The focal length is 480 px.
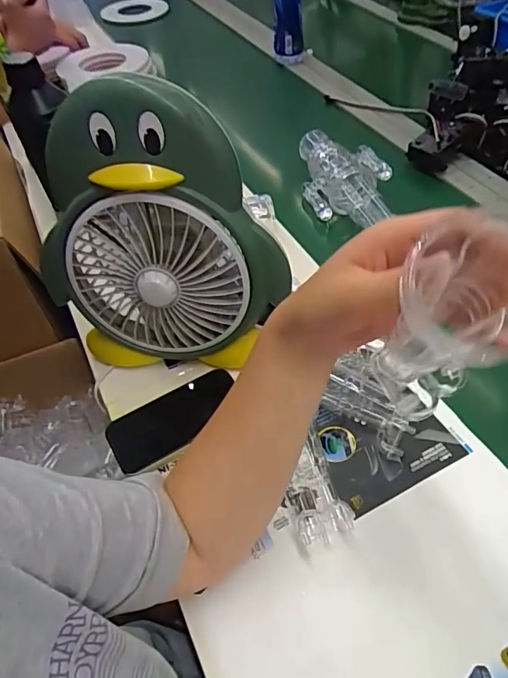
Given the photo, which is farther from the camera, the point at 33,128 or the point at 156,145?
the point at 33,128

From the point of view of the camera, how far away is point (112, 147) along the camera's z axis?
0.44m

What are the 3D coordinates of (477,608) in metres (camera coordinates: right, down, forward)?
(0.192, 0.231, 0.379)

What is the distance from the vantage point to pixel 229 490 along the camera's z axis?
390mm

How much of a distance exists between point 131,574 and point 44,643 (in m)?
0.07

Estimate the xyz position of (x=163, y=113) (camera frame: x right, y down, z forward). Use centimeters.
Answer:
(-7.2, -18.2, 42.0)

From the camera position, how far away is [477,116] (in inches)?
32.94

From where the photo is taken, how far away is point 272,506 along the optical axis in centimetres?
38.6

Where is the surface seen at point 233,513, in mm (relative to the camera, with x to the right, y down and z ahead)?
(-17, 147, 394)

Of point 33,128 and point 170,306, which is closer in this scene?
point 170,306

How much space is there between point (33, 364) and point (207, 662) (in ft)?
1.98

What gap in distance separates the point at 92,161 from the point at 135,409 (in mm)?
253

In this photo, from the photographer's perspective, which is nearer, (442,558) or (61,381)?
(442,558)

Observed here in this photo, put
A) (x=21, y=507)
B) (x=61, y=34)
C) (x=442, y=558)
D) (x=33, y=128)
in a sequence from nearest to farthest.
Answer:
1. (x=21, y=507)
2. (x=442, y=558)
3. (x=33, y=128)
4. (x=61, y=34)

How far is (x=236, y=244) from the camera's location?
478 mm

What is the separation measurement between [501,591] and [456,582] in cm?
3.7

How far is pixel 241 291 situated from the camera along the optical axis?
0.51 meters

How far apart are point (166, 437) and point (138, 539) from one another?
213mm

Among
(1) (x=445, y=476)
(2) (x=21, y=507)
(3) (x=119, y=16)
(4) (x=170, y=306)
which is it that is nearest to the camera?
(2) (x=21, y=507)

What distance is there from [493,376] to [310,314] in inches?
24.17

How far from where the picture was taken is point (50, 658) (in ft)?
0.89

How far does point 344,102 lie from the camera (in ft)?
3.50

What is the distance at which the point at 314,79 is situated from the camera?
1213mm
